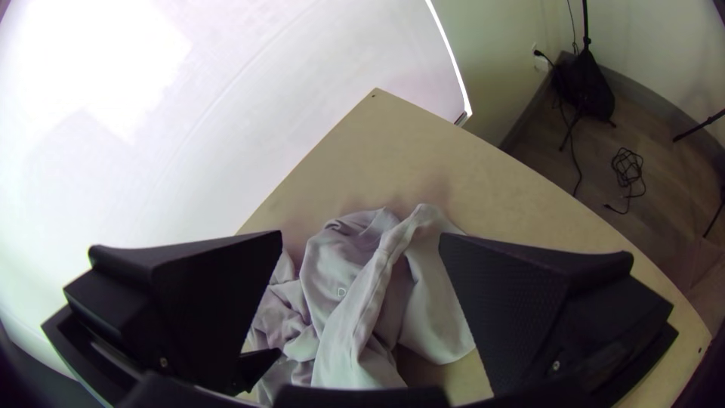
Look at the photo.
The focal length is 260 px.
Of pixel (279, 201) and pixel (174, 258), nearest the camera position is pixel (174, 258).
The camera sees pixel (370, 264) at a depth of 24.8 cm.
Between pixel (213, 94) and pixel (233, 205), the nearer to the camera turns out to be pixel (213, 94).
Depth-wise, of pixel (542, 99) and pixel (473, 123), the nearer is pixel (473, 123).
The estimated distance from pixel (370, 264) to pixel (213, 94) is 39.2 cm.
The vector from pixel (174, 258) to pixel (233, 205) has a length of 52.6 cm.
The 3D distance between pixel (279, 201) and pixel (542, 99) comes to 146.0 cm.
